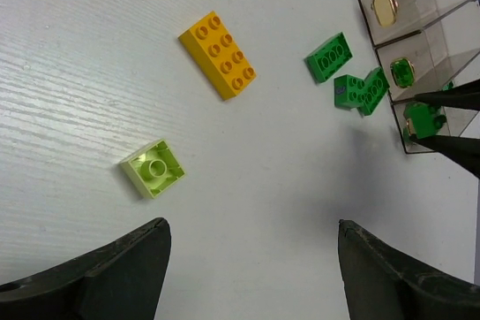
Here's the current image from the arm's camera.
- If you cropped rows off the top of the photo one at a time, which of the glossy studded green brick located at (348, 87) or the green lego located at (153, 167) would disappear first?
= the glossy studded green brick
- Within the frame, could more equal-width items be lined up side by side to the left of the green lego located at (153, 167) than to its right?
= no
- A box must be placed so both the glossy studded green brick located at (348, 87) and the orange-yellow brick located at (207, 41) are to its left in the image. Which one should it sit just beside, the glossy studded green brick located at (348, 87) or the orange-yellow brick located at (207, 41)?
= the glossy studded green brick
- Should a hand pushing the glossy studded green brick located at (348, 87) toward the gripper rest on its right side, camera's view?
= yes
- The green lego located at (153, 167) sits toward which compass direction, east or west, if this photo was taken with the camera level and looking south?
= east
- To bring the camera into contact with one of the green lego located at (153, 167) or the glossy studded green brick located at (348, 87), which needs less travel?
= the green lego
